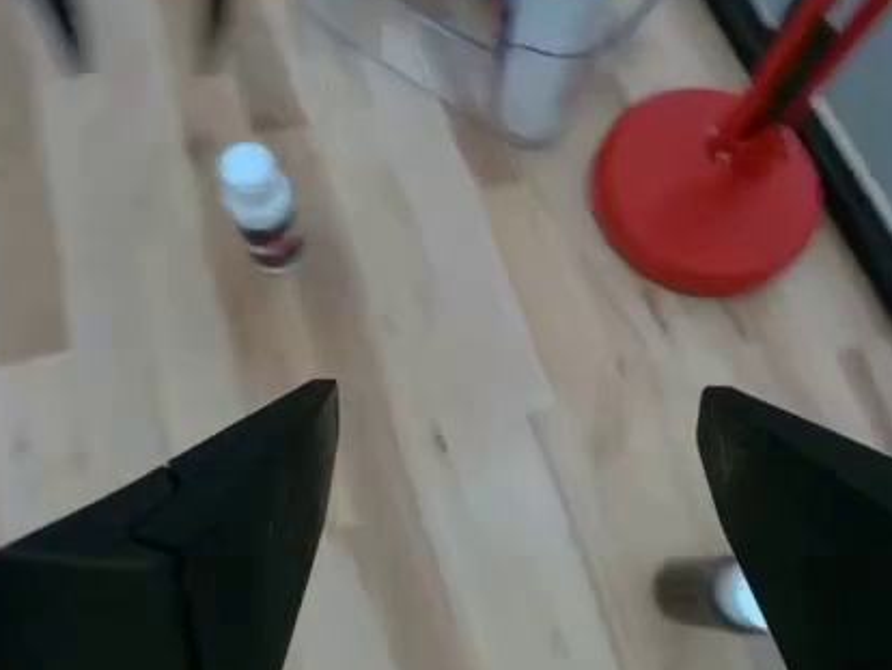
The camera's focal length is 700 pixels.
Q: If you swept your gaze across the photo from one side edge to the other, which edge, right or left, should you start from to reach the bottle at column 257, row 190 as early as possible?
A: left
Q: Does the left side of the frame lie nearer to the bottle at column 257, row 190 than the right side does?
A: yes
